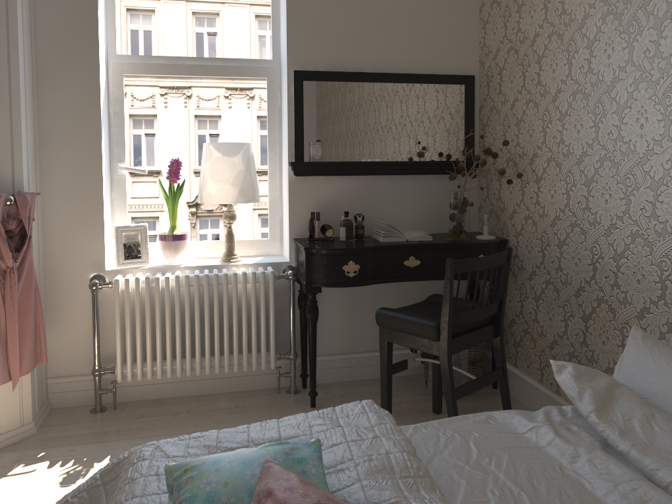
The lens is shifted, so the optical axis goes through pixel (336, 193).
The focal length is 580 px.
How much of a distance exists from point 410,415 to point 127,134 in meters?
2.11

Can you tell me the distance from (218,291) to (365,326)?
0.88 meters

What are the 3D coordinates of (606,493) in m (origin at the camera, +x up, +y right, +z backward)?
(-0.67, 0.60, -1.29)

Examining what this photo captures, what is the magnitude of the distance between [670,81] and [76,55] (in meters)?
2.62

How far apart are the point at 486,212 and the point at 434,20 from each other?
114 centimetres

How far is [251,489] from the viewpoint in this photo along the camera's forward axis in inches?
42.6

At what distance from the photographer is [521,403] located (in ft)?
9.71

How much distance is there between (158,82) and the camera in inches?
127

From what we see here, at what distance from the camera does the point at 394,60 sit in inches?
128

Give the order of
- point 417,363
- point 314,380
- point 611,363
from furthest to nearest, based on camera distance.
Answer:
point 314,380 → point 417,363 → point 611,363

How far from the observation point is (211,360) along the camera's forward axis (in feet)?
9.83

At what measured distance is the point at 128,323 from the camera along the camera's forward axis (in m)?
2.85

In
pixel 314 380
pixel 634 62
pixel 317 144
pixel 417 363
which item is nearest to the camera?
pixel 634 62

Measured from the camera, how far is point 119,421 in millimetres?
2784

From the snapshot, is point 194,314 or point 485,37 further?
point 485,37

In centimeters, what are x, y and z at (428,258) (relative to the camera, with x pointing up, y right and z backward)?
(-33, 47, -296)

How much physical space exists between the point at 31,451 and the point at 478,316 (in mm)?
2008

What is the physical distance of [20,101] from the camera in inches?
102

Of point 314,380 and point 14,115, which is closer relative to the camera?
point 14,115

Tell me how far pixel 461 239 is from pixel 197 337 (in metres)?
1.45

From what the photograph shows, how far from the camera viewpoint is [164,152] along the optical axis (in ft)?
10.7

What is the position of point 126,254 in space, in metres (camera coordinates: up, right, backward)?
(-0.32, -1.10, -3.03)

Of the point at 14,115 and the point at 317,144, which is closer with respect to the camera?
the point at 14,115
